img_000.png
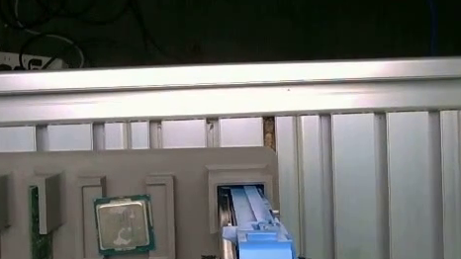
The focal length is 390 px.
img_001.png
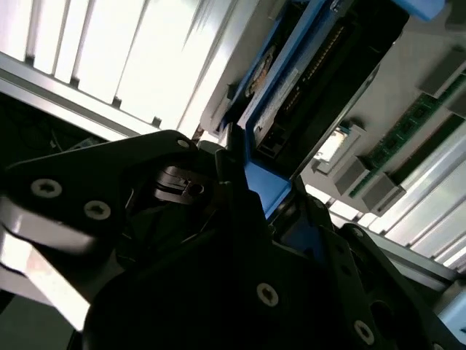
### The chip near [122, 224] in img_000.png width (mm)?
About 37 mm.

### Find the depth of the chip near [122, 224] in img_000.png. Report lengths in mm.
About 253 mm.

